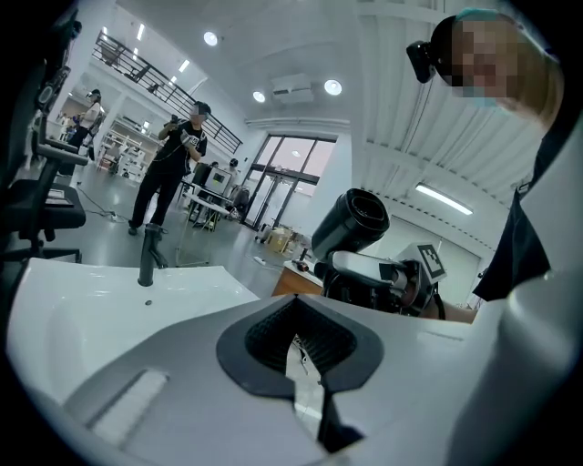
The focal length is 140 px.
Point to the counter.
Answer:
[83,310]

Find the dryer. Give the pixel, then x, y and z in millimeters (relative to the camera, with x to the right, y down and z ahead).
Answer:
[351,221], at (62, -8, 140)

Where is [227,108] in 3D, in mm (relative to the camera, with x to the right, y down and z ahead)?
(-2537, -4637, 3966)

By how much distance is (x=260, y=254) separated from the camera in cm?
278.0

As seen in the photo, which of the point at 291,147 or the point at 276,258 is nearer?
the point at 276,258

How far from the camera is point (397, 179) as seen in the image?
2331mm

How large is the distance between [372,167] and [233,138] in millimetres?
5413

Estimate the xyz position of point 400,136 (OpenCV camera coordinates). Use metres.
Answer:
(1.484, -1.280, 1.401)

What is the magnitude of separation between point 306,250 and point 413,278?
1318 millimetres

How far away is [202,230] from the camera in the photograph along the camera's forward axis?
2.376 metres

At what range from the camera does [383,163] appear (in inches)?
83.87

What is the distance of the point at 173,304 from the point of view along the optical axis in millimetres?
278

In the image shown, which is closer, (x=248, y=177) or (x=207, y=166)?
(x=207, y=166)

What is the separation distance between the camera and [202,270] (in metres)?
0.483

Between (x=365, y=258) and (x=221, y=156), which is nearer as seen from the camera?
(x=365, y=258)

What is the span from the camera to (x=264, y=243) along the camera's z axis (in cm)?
369.1

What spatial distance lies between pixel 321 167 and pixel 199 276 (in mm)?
4766

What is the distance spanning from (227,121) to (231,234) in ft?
15.273

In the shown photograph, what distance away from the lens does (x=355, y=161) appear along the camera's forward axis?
7.429ft
